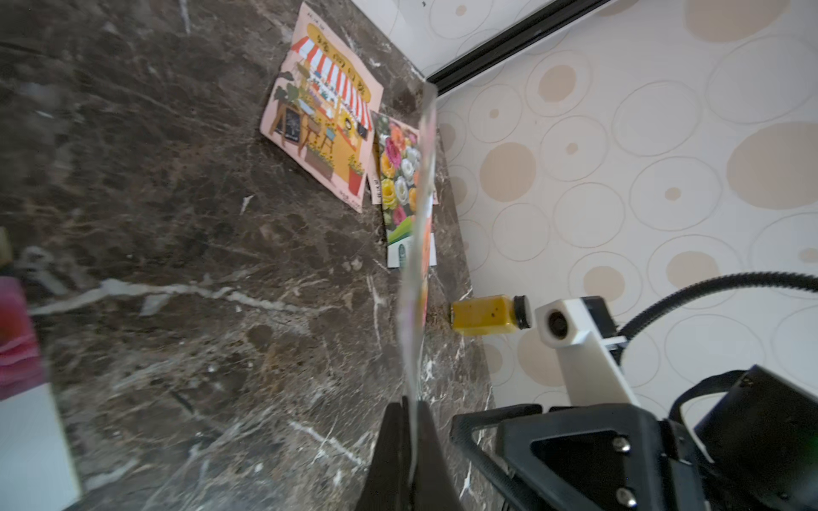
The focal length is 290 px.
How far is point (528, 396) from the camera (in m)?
0.555
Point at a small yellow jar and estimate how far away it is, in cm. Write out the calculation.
Pixel: (484, 315)
Endpoints: (488, 297), (491, 334)
Size in the image = sqrt((491 - 488)^2 + (334 - 297)^2) = 37 px
Physical size: about 4.9 cm
Distance = focal length * physical size / size in the image = 290 * 4.9 / 37 = 38.4 cm
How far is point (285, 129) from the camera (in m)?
0.229
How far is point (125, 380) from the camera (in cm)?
12.9
